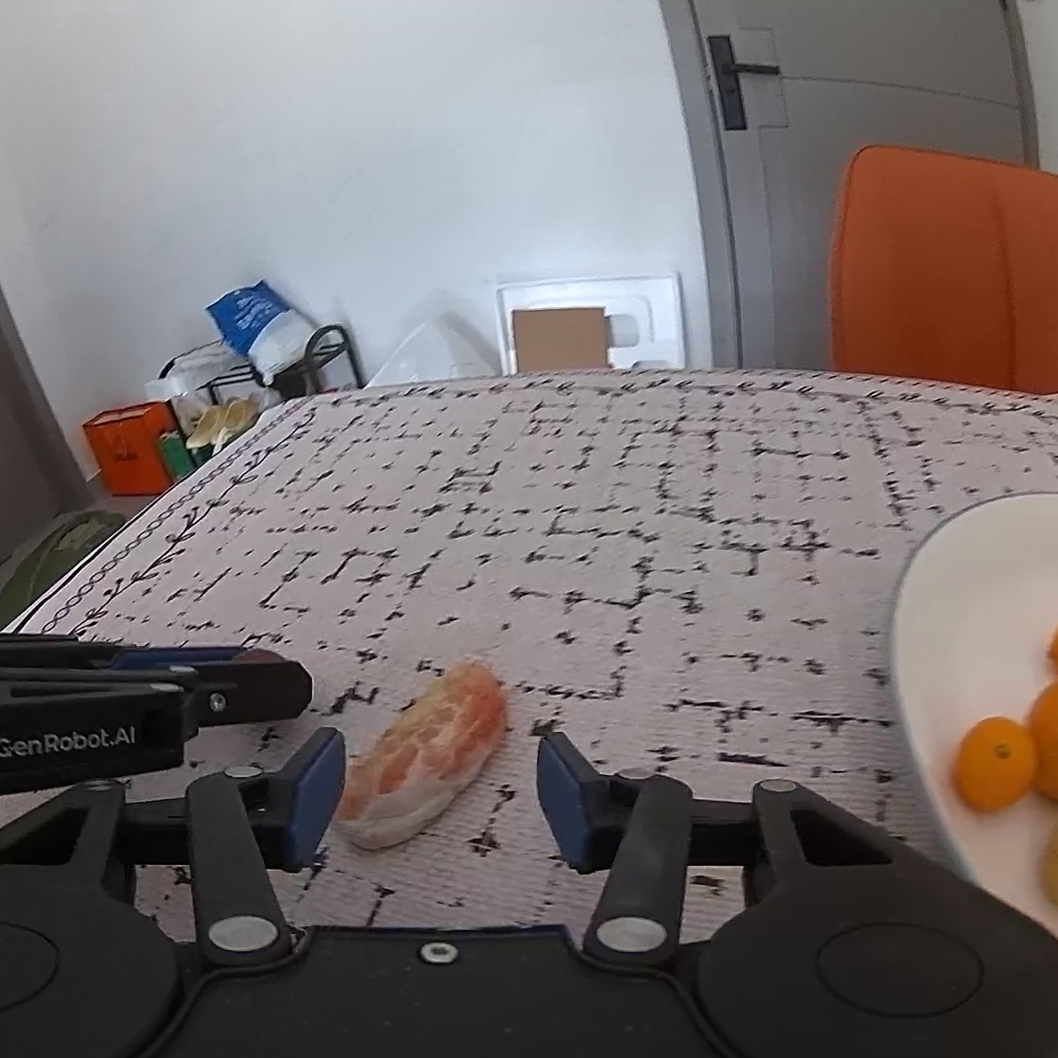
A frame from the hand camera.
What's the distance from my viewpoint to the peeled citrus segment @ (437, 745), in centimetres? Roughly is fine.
Approx. 18 centimetres.
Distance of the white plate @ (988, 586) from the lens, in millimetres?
Approx. 164 millimetres.
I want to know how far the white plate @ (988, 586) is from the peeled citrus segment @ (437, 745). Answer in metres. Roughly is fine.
Approx. 0.19 metres.
